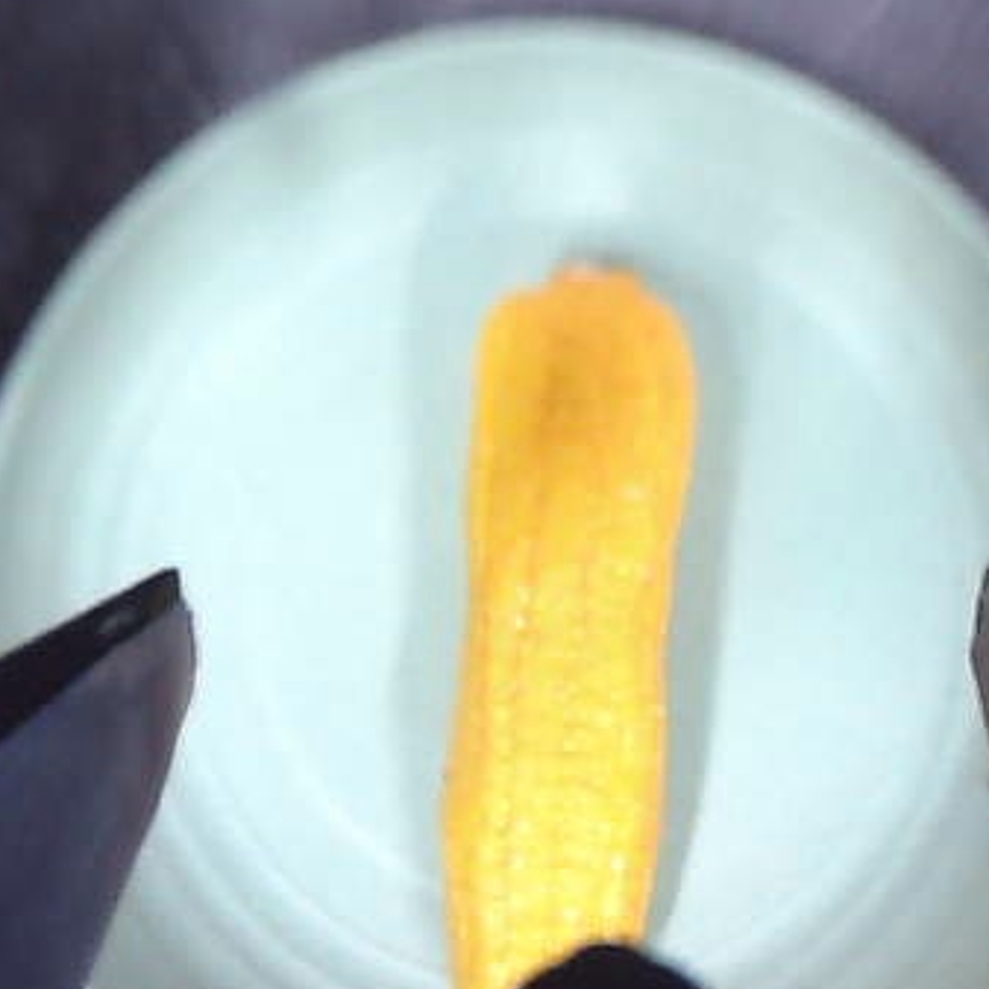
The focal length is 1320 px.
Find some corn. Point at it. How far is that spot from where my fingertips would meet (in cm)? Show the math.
Where the fingertips would meet: at (585, 603), depth: about 13.4 cm
Corn: at (570, 647), depth: about 21.0 cm
Ahead = object depth - fingertip depth = 21.0 - 13.4 = 7.6 cm
Right of the fingertips: about -0.2 cm
Down from the fingertips: about 2.2 cm
Distance = sqrt(ahead^2 + right^2 + down^2) = sqrt(7.6^2 + (-0.2)^2 + 2.2^2) = 7.9 cm
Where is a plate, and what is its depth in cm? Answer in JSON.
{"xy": [917, 412], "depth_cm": 24.4}
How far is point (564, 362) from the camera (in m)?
0.214
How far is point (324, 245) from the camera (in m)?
0.248
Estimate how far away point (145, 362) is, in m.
0.242
